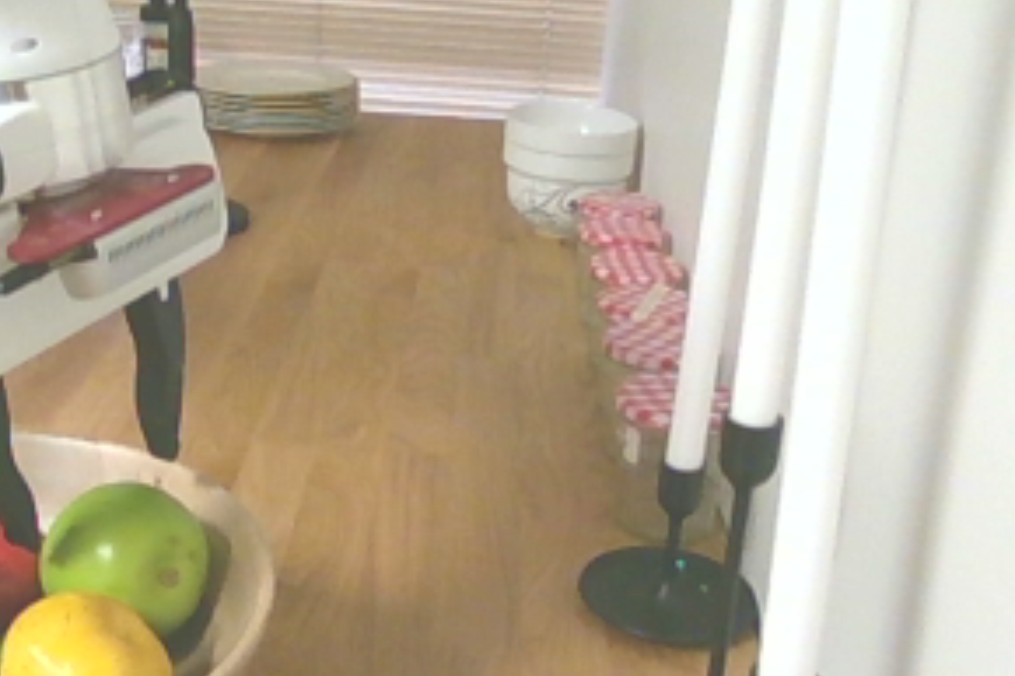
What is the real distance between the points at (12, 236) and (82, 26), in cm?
9.3
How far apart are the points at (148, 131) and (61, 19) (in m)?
0.091
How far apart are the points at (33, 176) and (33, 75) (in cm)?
4.0
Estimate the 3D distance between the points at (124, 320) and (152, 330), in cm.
1.6
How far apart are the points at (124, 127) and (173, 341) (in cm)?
13.2
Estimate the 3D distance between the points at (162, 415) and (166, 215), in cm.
10.3
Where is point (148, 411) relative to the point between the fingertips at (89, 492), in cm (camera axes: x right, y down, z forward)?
2.6, -3.7, 1.6
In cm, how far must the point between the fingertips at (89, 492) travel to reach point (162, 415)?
5.0
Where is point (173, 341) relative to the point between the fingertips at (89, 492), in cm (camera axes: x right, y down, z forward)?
3.9, -7.2, 0.8
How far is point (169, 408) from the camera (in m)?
0.675
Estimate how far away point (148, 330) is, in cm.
65.2
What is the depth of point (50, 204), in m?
0.566
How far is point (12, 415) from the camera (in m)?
0.594
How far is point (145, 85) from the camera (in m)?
0.626
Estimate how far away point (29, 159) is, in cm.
53.9
